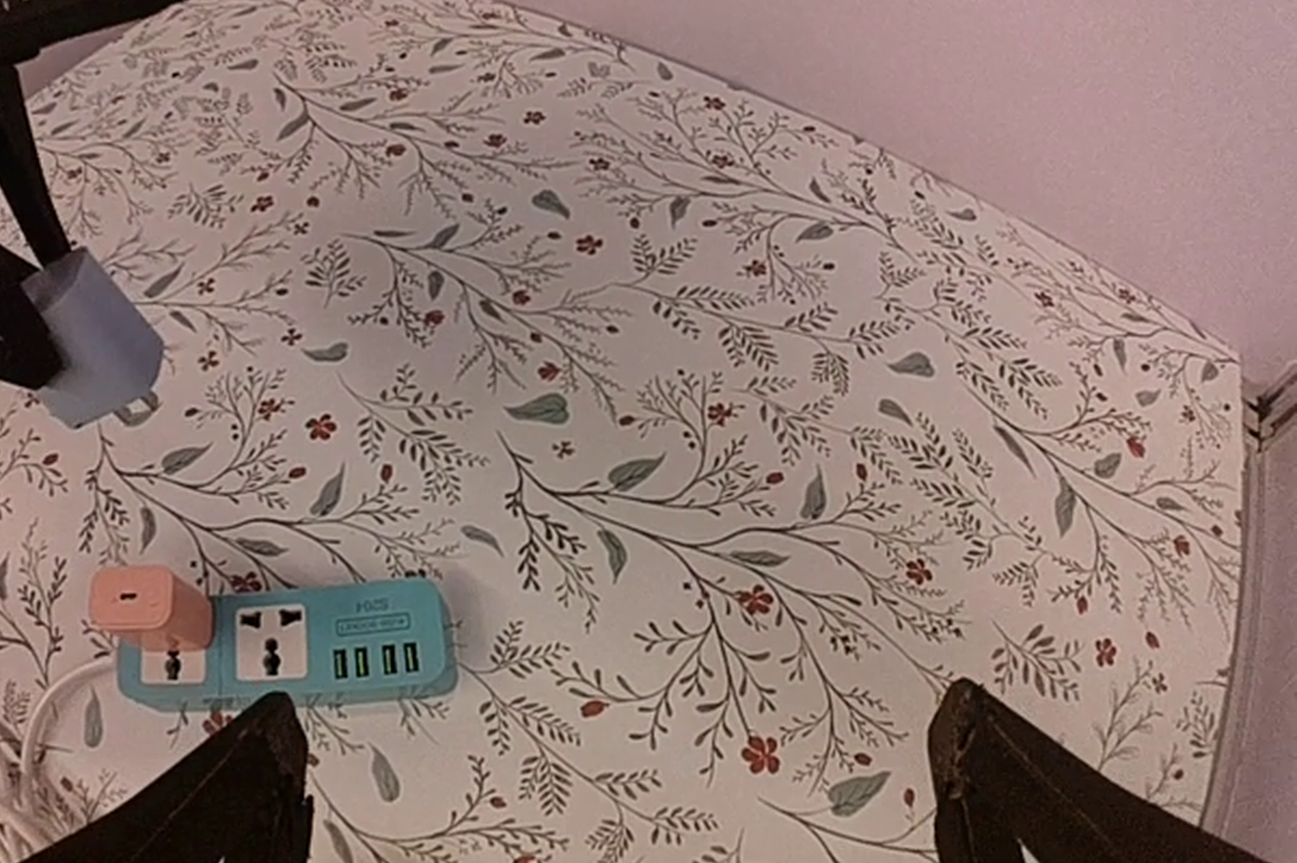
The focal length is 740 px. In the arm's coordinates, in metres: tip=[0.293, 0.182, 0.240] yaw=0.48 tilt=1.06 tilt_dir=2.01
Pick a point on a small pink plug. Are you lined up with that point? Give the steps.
Small pink plug: at (149, 607)
Spot straight below the gripper: (585, 798)
Gap right in the picture ≈ -0.177 m
Gap up in the picture ≈ 0.055 m
Picture right, in the arm's axes = (cos(yaw), sin(yaw)) = (cos(0.48), sin(0.48)) = (0.887, 0.462)
Picture up, in the arm's axes = (-sin(yaw), cos(yaw)) = (-0.462, 0.887)
Move = gap right · picture right + gap up · picture up = -0.177 · (0.887, 0.462) + 0.055 · (-0.462, 0.887) = (-0.182, -0.033) m
Target = tip + move = (0.293, 0.182) + (-0.182, -0.033) = (0.111, 0.149) m
Length of the move = √((-0.182)² + (-0.033)²) = 0.185 m
Lined up (within 0.02 m)? 0.185 ≥ 0.02, so no
